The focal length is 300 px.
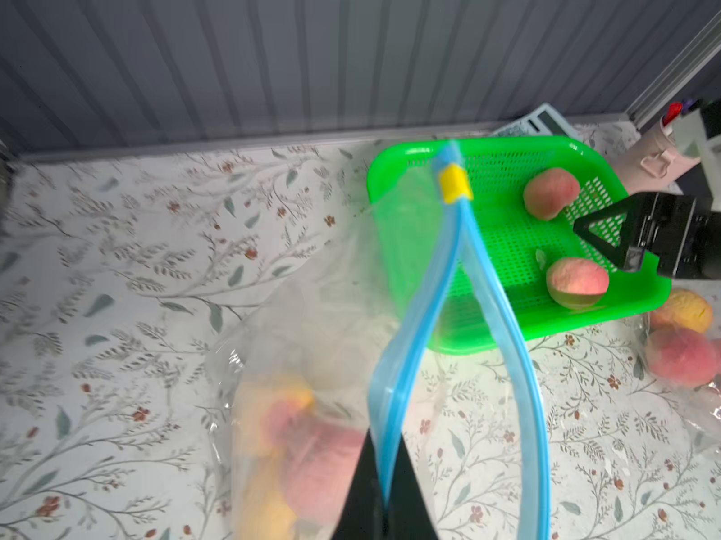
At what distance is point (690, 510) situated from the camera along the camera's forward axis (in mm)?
338

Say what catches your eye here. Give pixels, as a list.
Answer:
- blue zipper (427, 299)

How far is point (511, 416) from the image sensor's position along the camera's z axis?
0.367 meters

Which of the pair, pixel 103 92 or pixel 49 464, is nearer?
pixel 49 464

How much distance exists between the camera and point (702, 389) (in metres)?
0.364

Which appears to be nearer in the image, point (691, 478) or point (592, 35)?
point (691, 478)

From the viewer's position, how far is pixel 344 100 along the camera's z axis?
0.489 m

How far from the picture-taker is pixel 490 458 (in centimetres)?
34.6

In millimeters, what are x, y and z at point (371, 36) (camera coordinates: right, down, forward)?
(17, -300, 416)

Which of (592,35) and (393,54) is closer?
(393,54)

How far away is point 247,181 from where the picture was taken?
472mm

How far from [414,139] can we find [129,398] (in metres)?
0.532

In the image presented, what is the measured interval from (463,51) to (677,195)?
1.207 ft

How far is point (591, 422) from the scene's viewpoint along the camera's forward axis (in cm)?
37.1

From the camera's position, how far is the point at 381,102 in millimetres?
508

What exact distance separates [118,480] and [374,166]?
407mm

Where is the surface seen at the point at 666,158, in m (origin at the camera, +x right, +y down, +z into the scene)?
(0.501, -0.171, 0.450)

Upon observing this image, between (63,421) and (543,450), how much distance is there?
0.437 m
